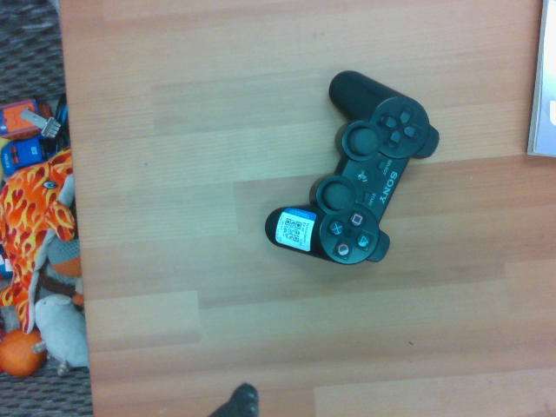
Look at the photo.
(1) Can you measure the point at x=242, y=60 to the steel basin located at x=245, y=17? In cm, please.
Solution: Not in frame
